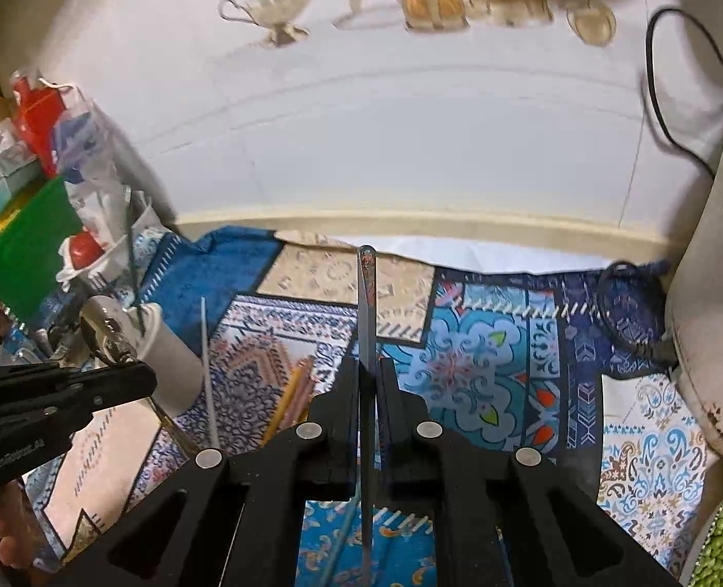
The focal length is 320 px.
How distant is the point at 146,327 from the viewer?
0.851 feet

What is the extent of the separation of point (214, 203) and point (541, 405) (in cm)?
50.0

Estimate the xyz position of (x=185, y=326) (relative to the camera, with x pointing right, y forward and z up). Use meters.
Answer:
(-0.230, 0.369, -0.044)

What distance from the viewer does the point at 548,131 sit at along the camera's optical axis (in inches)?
9.16

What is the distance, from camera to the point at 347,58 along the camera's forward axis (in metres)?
0.239

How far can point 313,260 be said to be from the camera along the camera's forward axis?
1.302 feet

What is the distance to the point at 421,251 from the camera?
344mm

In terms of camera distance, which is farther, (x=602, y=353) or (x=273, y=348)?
(x=273, y=348)

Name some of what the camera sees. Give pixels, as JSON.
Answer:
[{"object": "slim utensil handle", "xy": [366, 310]}]

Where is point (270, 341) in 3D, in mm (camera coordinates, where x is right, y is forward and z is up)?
(-96, 325, -51)

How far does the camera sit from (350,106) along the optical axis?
0.918 ft

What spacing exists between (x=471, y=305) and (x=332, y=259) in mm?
178

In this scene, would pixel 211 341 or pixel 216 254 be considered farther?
pixel 216 254

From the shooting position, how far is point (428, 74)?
0.762 feet

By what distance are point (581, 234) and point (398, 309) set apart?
0.221 meters

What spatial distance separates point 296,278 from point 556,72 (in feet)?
1.180

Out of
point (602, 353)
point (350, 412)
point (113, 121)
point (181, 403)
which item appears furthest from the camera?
point (113, 121)

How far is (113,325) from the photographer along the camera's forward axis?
13.9cm
